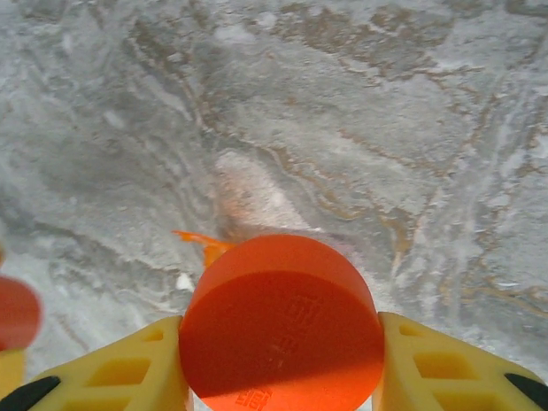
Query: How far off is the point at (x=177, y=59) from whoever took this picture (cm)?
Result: 30.5
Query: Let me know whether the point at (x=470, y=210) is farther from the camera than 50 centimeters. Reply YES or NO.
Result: NO
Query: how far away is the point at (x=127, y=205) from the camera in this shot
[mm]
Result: 352
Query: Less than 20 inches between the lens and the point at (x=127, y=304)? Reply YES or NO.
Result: YES
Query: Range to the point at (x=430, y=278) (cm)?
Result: 22.2
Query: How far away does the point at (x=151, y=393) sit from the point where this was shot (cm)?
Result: 6.6
